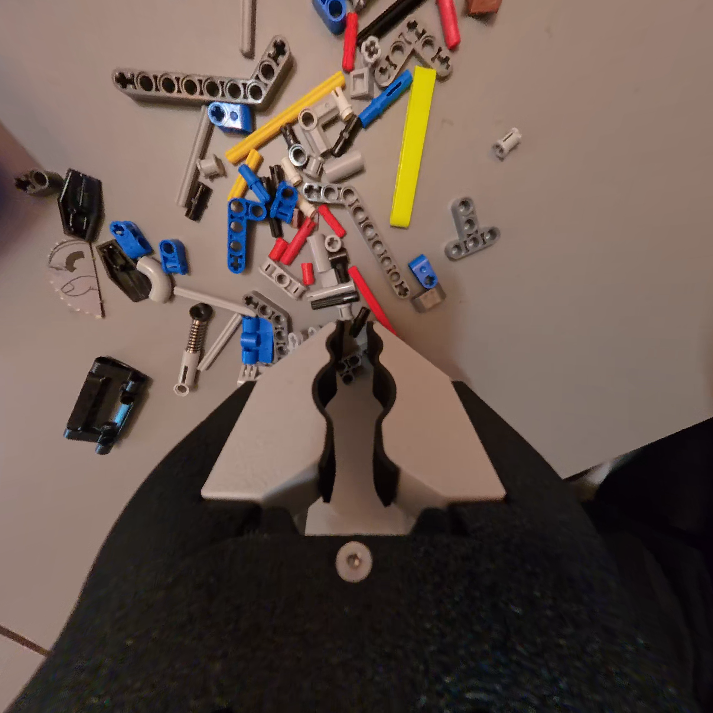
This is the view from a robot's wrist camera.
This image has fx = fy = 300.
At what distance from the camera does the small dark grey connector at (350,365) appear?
6.2 in
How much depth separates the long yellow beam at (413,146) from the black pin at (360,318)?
1.1 in
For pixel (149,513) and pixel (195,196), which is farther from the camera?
Pixel (195,196)
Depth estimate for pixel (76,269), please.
5.6 in
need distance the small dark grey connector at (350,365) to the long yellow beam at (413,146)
4.0 in
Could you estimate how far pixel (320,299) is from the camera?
5.7 in
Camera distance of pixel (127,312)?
5.9 in
